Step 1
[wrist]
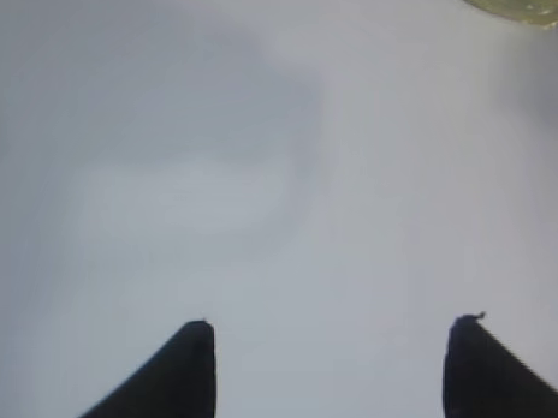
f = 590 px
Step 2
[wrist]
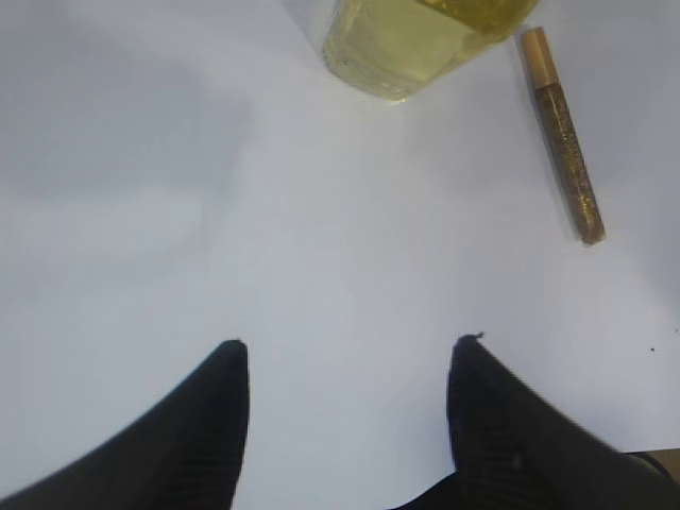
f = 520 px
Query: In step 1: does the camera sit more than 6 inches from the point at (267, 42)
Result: Yep.
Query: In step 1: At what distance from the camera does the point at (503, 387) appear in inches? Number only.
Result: 3.5
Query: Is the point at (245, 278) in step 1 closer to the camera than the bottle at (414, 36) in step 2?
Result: Nope.
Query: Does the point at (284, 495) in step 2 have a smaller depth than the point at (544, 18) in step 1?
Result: Nope.
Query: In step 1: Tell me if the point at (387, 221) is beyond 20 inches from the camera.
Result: Nope.
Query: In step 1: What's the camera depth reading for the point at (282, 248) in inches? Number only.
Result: 11.7
